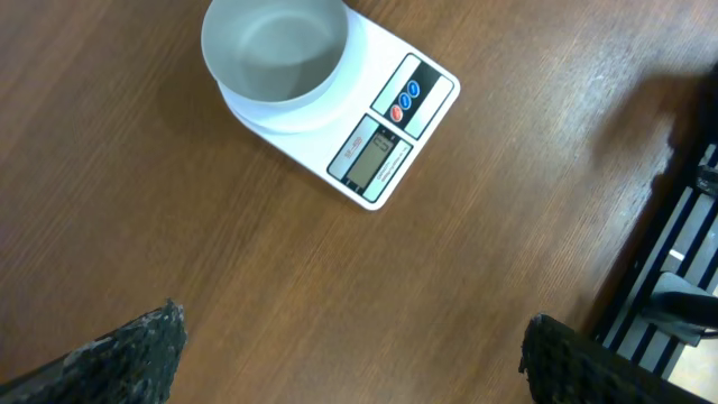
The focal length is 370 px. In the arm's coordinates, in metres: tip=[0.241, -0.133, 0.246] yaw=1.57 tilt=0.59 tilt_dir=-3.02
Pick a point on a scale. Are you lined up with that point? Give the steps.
Scale: pixel (389, 95)
Going straight down, the gripper lands at: (379, 273)
Error right in the image ≈ 0.010 m
Error up in the image ≈ 0.168 m
Image right, in the arm's axes = (cos(yaw), sin(yaw)) = (cos(1.57), sin(1.57)) = (0.001, 1.000)
Image up, in the arm's axes = (-sin(yaw), cos(yaw)) = (-1.000, 0.001)
Move = error right × image right + error up × image up = 0.010 × (0.001, 1.000) + 0.168 × (-1.000, 0.001) = (-0.168, 0.010) m
Goal = tip + move = (0.241, -0.133) + (-0.168, 0.010) = (0.073, -0.123) m
Distance to move = √((-0.168)² + 0.010²) = 0.168 m
Lined up (within 0.02 m)? 0.168 ≥ 0.02, so no
